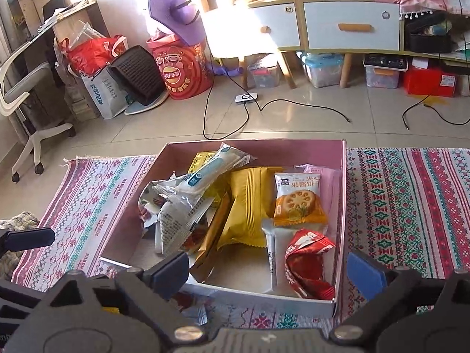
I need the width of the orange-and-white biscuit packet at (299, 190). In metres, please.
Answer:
Roughly 0.042 m.
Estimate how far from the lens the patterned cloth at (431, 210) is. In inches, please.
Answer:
Roughly 10.7 in from the viewpoint.
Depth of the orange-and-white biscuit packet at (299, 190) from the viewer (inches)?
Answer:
10.5 in, roughly.
